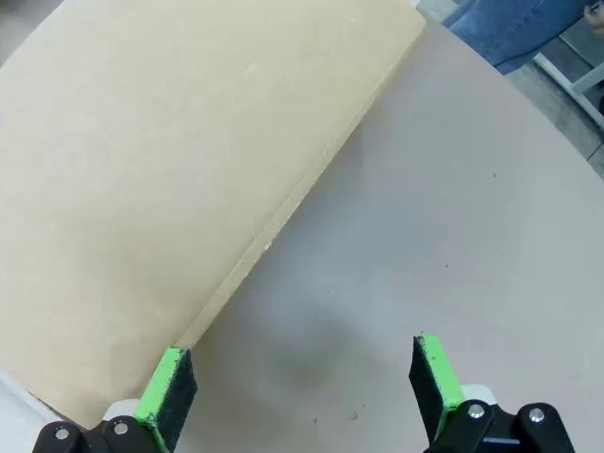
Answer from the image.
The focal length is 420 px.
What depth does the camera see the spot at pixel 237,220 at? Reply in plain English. Along the camera's viewing axis, the spot at pixel 237,220 is 14.9 cm out.
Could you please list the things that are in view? Gripper fingers, a tan board-like object, a pale grey surface, part of a person, and flooring
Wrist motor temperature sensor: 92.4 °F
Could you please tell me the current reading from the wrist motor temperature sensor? 92.4 °F
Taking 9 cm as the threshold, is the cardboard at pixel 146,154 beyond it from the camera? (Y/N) Y
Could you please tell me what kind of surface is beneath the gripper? It is a smooth, pale grey surface that looks like a tabletop with a curved edge.
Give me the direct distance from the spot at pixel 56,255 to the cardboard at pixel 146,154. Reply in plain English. Measured point to point, the spot at pixel 56,255 and the cardboard at pixel 146,154 are 4.7 cm apart.
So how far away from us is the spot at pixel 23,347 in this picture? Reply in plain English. The depth at the spot at pixel 23,347 is 11.9 cm.
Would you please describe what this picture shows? Two black and green gripper fingers are held above a pale grey surface with a large, flat tan object on it, and part of a person in blue denim is visible in the top right corner.
